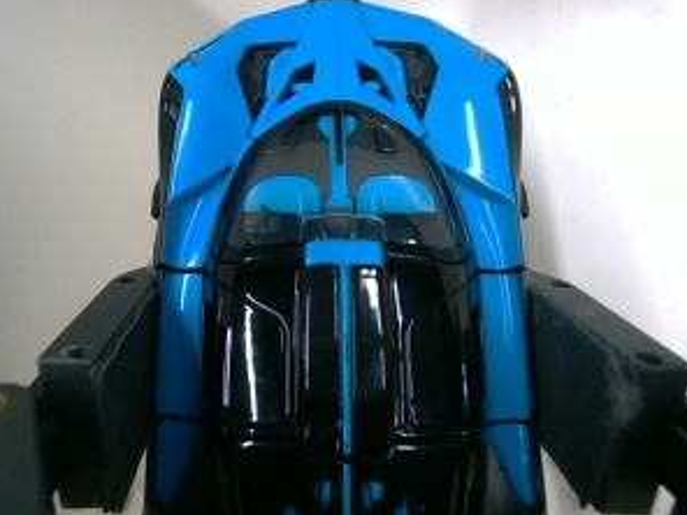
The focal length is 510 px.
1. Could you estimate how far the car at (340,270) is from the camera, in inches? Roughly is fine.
It's roughly 3 in from the lens.
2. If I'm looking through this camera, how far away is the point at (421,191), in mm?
80 mm, roughly.
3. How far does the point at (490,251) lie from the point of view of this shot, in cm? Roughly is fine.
It's about 8 cm away.
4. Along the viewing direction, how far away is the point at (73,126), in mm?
I'd estimate 188 mm.
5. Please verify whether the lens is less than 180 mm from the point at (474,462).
yes
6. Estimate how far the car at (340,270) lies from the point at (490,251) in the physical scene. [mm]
Estimated: 24 mm.
